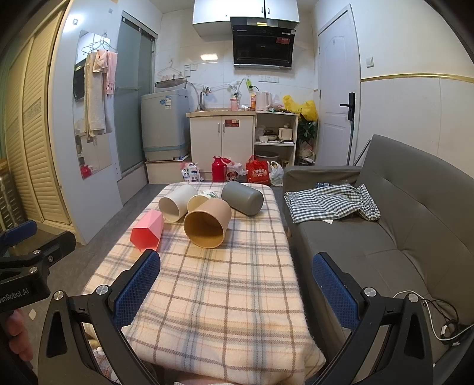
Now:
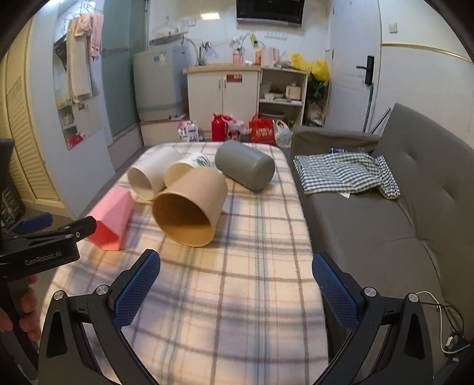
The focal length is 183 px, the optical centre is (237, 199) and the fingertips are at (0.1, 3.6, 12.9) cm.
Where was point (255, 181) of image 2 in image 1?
[249, 209]
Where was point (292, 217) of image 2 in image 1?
[275, 231]
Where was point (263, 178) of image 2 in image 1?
[255, 206]
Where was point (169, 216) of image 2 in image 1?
[195, 228]
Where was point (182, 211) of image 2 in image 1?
[204, 225]
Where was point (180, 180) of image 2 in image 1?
[200, 206]
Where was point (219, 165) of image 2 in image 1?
[224, 198]
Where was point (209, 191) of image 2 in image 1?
[222, 212]
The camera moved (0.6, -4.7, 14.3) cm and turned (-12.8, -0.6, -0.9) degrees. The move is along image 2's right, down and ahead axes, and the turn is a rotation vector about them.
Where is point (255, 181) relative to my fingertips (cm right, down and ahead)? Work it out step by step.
In image 1: (249, 209)
Lens distortion: too large to triangulate
Estimated depth ≈ 31.2 cm
Right of the camera = (x - centre x) · depth / focal length = (255 - 237) · 31.2 / 183 = 3.1 cm
Down from the camera = (y - centre y) · depth / focal length = (181 - 199) · 31.2 / 183 = -3.1 cm
Offset = (right, down, depth) - fingertips = (3.1, -3.1, 31.2) - (0.1, 3.6, 12.9) = (3.0, -6.7, 18.3) cm
If I closed now, would that point be between the fingertips? no
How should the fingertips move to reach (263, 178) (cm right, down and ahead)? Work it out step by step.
In image 1: (255, 206)
Lens distortion: too large to triangulate
Estimated depth ≈ 32.0 cm
Right of the camera ≈ 4.7 cm
Down from the camera ≈ -3.7 cm
Offset = (right, down, depth) - fingertips = (4.7, -3.7, 32.0) - (0.1, 3.6, 12.9) = (4.6, -7.3, 19.1) cm
If I closed now, would that point be between the fingertips? no
